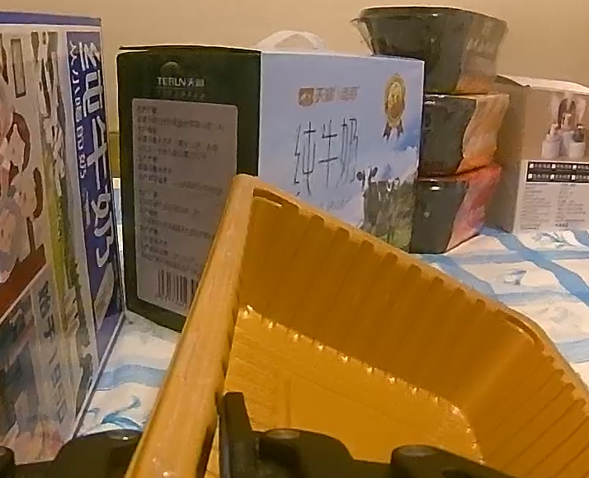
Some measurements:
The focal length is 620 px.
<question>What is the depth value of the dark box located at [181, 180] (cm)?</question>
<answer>Depth: 39.8 centimetres.</answer>
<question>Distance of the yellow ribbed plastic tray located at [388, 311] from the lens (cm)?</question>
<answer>Approximately 34.3 centimetres.</answer>
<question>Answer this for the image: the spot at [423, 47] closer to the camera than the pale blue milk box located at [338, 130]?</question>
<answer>no</answer>
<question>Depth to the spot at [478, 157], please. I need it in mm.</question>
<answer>Looks like 667 millimetres.</answer>
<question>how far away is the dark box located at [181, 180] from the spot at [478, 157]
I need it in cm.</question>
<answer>39.3 centimetres or so.</answer>
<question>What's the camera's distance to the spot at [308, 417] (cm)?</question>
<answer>Its depth is about 27.2 centimetres.</answer>
